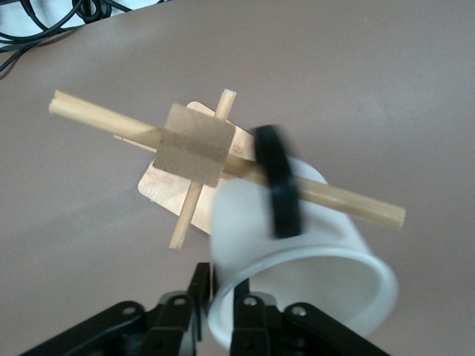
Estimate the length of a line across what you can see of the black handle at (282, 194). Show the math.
Actual span ≈ 5.2 cm
Edge pixels: (266, 125), (292, 236)
Span in pixels = √((292 - 266)² + (236 - 125)²) = 114 px
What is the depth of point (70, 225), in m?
0.430
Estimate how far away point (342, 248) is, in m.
0.139
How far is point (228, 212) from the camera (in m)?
0.167
